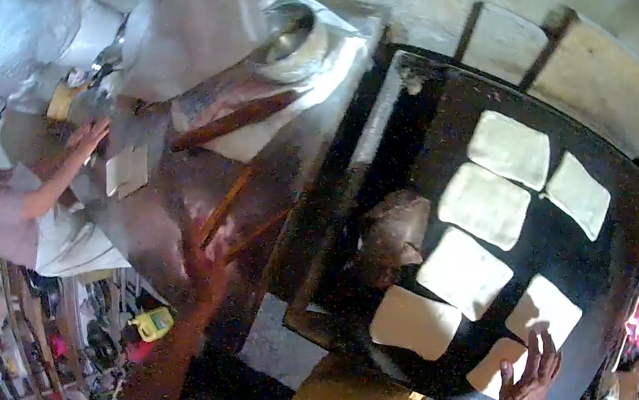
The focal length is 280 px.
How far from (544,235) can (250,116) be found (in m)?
0.59

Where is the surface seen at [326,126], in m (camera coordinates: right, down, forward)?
(0.013, -0.132, 0.489)

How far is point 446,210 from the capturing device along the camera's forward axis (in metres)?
0.45

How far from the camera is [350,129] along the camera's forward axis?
0.52 meters

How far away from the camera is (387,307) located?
456 mm

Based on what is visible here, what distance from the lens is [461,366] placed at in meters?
0.39

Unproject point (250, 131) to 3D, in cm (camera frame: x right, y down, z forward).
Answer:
(-13.1, -13.0, 51.1)

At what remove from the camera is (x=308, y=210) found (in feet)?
1.64

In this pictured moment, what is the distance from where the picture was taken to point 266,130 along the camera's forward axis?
50.0 centimetres

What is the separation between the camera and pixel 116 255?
30.42 inches

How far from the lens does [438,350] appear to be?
1.329 feet

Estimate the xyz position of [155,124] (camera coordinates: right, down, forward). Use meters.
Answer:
(-0.423, -0.200, 0.612)

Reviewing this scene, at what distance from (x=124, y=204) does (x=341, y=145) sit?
2.102 feet

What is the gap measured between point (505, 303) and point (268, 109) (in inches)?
21.84

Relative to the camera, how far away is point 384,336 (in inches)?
17.58
